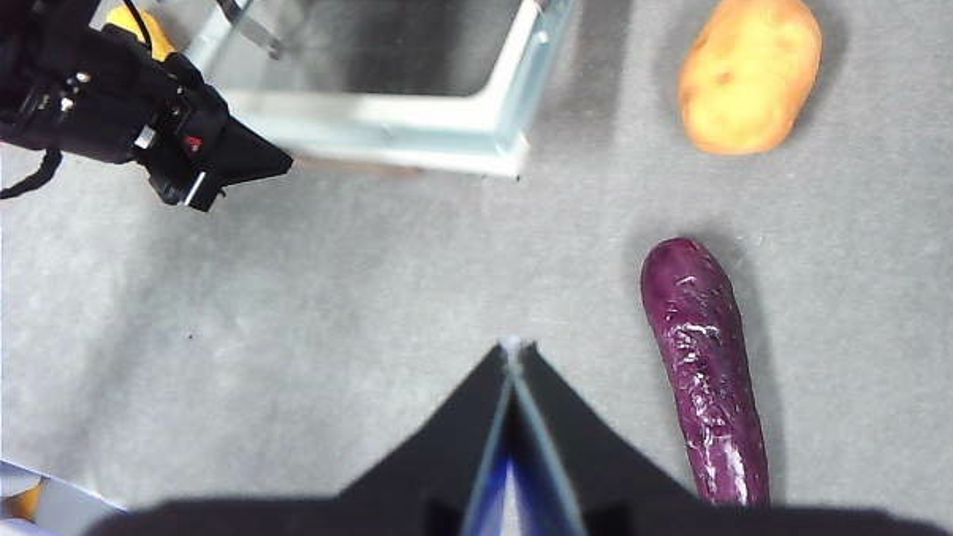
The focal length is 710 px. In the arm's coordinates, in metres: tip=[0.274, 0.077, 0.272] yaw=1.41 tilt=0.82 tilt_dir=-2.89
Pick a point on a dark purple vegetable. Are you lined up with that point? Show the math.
Dark purple vegetable: at (687, 294)
Spot straight below the gripper: (709, 439)
Error right in the picture: about -0.003 m
Error up in the picture: about 0.065 m
Picture right, in the arm's axes = (cos(yaw), sin(yaw)) = (cos(1.41), sin(1.41)) = (0.160, 0.987)
Picture up, in the arm's axes = (-sin(yaw), cos(yaw)) = (-0.987, 0.160)
Move = error right * picture right + error up * picture up = -0.003 * (0.160, 0.987) + 0.065 * (-0.987, 0.160) = (-0.065, 0.007) m
New position = tip + move = (0.274, 0.077) + (-0.065, 0.007) = (0.209, 0.084) m
Distance to move = sqrt((-0.065)^2 + 0.007^2) = 0.065 m
Lined up (within 0.02 m)? 0.065 >= 0.02, so no
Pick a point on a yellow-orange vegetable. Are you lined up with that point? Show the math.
Yellow-orange vegetable: at (747, 78)
Spot straight below the gripper: (709, 439)
Error right in the picture: about 0.037 m
Error up in the picture: about 0.166 m
Picture right, in the arm's axes = (cos(yaw), sin(yaw)) = (cos(1.41), sin(1.41)) = (0.160, 0.987)
Picture up, in the arm's axes = (-sin(yaw), cos(yaw)) = (-0.987, 0.160)
Move = error right * picture right + error up * picture up = 0.037 * (0.160, 0.987) + 0.166 * (-0.987, 0.160) = (-0.158, 0.063) m
New position = tip + move = (0.274, 0.077) + (-0.158, 0.063) = (0.116, 0.140) m
Distance to move = sqrt((-0.158)^2 + 0.063^2) = 0.170 m
Lined up (within 0.02 m)? 0.170 >= 0.02, so no
